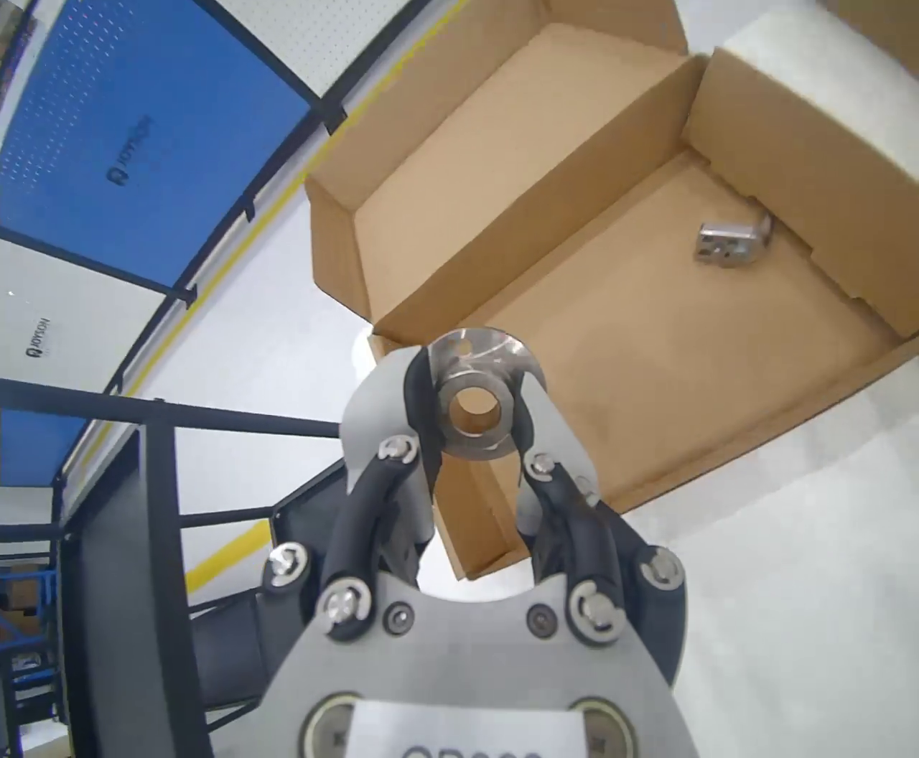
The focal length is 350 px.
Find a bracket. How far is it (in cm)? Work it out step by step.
Position in the image: (733, 240)
Endpoints: (731, 223), (738, 266)
Apparent span = sqrt((738 - 731)^2 + (266 - 223)^2) = 44 px
Physical span ≈ 2.9 cm
Depth = focal length * physical span / apparent span = 350 * 2.9 / 44 = 23.1 cm
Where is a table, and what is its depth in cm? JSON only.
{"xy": [791, 561], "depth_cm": 18.1}
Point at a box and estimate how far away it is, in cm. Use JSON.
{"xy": [632, 344], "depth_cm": 24.5}
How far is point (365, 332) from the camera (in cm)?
38.8
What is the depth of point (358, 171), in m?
0.35
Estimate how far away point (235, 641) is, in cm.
109.1
